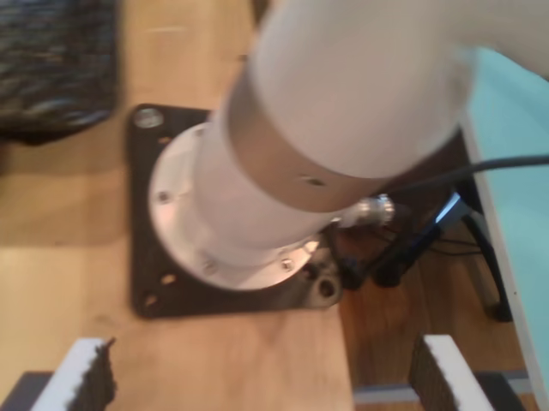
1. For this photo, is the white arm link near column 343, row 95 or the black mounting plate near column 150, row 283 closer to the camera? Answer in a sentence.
The white arm link is in front.
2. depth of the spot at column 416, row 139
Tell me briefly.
6.8 inches.
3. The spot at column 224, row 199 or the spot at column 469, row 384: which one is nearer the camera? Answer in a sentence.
The spot at column 469, row 384 is in front.
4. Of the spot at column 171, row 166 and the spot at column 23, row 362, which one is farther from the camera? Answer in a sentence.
My answer is the spot at column 171, row 166.
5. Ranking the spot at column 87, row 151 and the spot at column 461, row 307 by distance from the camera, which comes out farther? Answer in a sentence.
The spot at column 461, row 307 is further away.
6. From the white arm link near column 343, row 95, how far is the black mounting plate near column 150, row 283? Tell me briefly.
approx 8.2 inches
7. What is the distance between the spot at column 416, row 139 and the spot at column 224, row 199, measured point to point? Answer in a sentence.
The distance is about 4.3 inches.
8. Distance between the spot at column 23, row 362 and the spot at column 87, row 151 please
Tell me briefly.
roughly 5.3 inches
